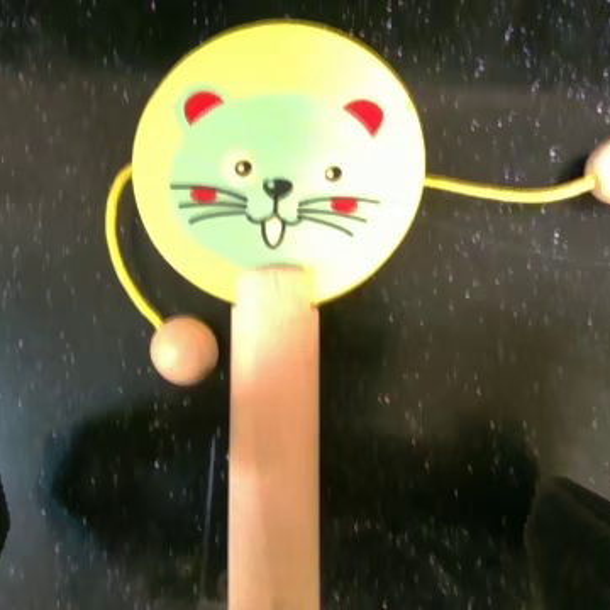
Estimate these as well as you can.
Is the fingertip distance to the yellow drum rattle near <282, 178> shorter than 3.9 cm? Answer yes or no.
No
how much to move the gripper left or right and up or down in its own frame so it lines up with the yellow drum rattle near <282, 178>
Right by 0.2 cm; up by 4.9 cm
